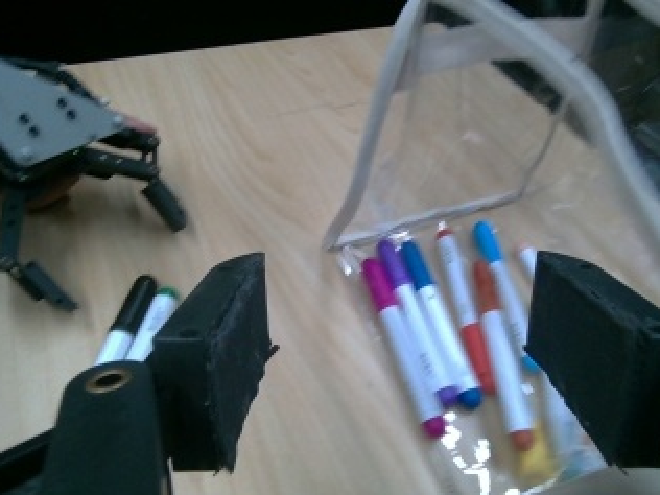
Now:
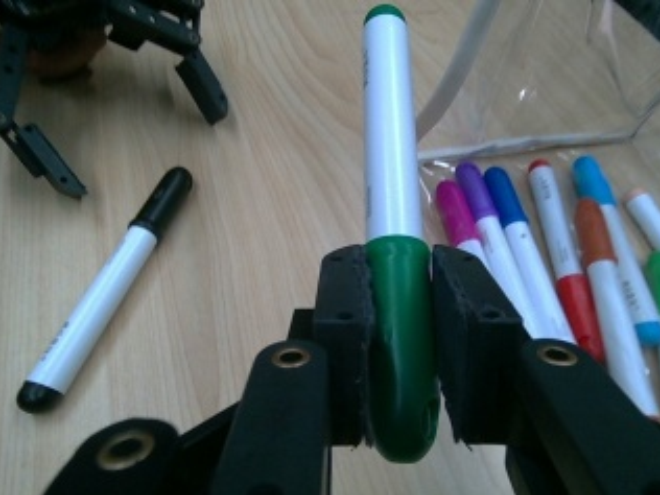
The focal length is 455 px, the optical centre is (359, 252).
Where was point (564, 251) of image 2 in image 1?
[464, 306]
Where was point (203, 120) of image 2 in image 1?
[167, 228]
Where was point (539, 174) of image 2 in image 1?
[444, 242]
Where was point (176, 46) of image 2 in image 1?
[140, 176]
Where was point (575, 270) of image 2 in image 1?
[473, 320]
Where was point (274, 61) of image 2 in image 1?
[222, 167]
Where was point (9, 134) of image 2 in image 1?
[12, 270]
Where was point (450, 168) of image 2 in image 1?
[372, 244]
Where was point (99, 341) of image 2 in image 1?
hidden
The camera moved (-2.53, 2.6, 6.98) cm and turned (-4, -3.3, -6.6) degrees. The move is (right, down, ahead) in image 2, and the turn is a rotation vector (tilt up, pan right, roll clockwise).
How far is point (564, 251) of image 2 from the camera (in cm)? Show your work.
In image 1: (464, 306)
Lens distortion: small
Without the rotation = (464, 306) rotated by (4, 3.3, 6.6) degrees = (486, 288)
Shift in x = 486 − 564 = -78 px
Pixels from centre = 486 − 359 = 127 px
Depth = (focal length × move right − pixels from centre × move ahead) / shift = (455 × (-2.53) − 127 × 6.98) / (-78) = (-1151.15 − 886.46) / (-78) = -2037.61 / (-78) = 26.1 cm
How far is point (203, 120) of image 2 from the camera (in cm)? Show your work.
In image 1: (167, 228)
Lens distortion: small
Without the rotation = (167, 228) rotated by (4, 3.3, 6.6) degrees = (202, 177)
Shift in y = 177 − 120 = 57 px
Pixels from centre = 177 − 252 = -75 px
Depth = (focal length × move down − pixels from centre × move ahead) / shift = (455 × 2.6 − (-75) × 6.98) / 57 = (1183 − (-523.5)) / 57 = 1706.5 / 57 = 29.9 cm
